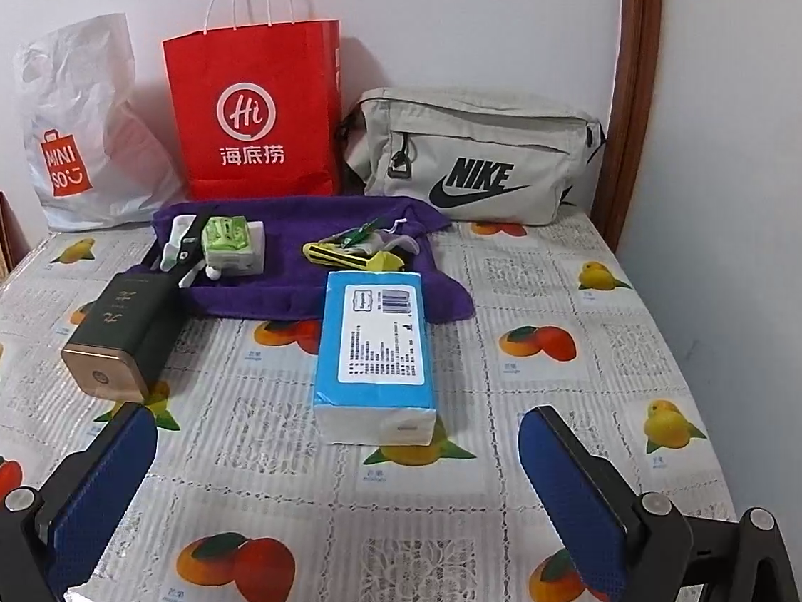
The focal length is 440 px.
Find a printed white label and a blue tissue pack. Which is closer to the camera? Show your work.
Printed white label: at (378, 349), depth ≈ 34.0 cm
Blue tissue pack: at (374, 394), depth ≈ 30.7 cm
Depths: 30.7 < 34.0
Answer: blue tissue pack
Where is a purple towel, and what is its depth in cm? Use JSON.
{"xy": [264, 301], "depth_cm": 44.1}
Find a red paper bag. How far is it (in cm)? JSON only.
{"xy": [256, 95], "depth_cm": 54.8}
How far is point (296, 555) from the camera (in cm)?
26.1
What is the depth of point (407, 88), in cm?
55.2
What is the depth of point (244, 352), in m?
0.42
